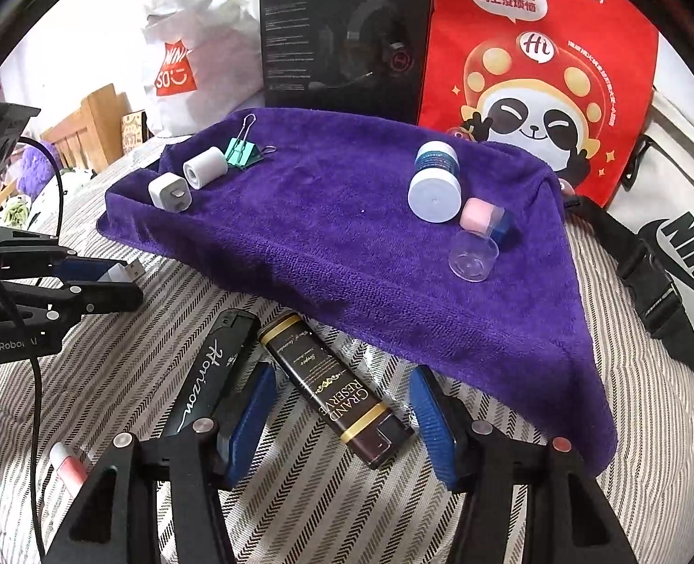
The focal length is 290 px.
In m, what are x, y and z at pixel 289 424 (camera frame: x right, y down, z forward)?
(-0.024, 0.058, 0.106)

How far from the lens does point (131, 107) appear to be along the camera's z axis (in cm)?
55.2

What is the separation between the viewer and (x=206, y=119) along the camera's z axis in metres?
0.325

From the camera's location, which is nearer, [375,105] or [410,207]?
[410,207]

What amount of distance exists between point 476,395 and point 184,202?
9.14 inches

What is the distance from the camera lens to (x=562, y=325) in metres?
0.102

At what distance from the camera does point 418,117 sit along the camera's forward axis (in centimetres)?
26.7

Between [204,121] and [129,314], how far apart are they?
0.321 metres

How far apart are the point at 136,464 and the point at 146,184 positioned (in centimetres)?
22.9

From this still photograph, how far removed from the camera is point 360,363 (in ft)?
0.412

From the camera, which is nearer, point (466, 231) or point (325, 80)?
point (466, 231)

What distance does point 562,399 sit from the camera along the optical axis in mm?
87

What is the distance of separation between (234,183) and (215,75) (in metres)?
0.202

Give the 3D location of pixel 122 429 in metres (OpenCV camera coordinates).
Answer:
(-0.110, 0.070, 0.093)

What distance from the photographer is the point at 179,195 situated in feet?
0.597

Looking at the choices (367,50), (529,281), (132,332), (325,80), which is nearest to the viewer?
(132,332)

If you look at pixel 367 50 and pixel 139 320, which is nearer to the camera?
pixel 139 320

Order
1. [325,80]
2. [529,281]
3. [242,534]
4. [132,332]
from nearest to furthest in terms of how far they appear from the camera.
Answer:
[242,534] → [132,332] → [529,281] → [325,80]

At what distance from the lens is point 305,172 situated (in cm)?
23.4

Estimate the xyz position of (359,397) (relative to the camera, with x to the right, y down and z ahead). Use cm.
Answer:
(0.5, 4.5, 10.5)

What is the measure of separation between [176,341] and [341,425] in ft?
0.317

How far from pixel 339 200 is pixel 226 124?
184 mm

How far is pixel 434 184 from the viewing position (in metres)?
0.169
